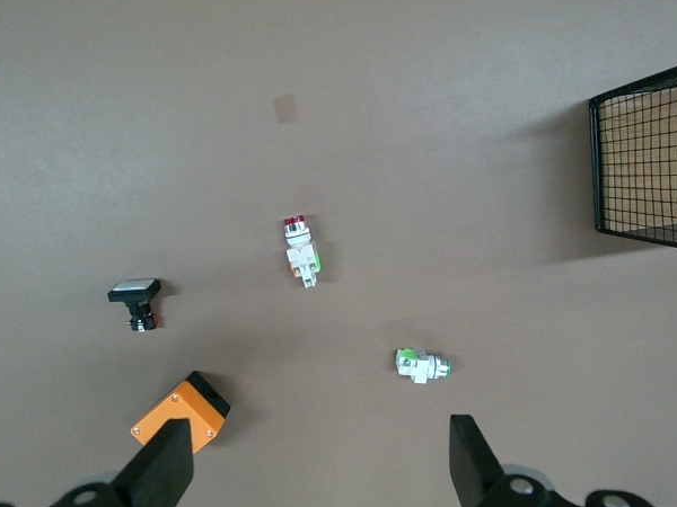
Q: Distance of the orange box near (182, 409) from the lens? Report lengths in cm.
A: 49.9 cm.
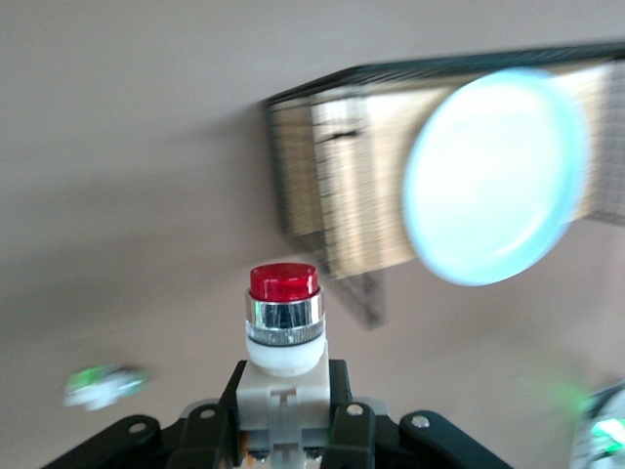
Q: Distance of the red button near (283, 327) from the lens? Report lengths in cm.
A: 12.5 cm.
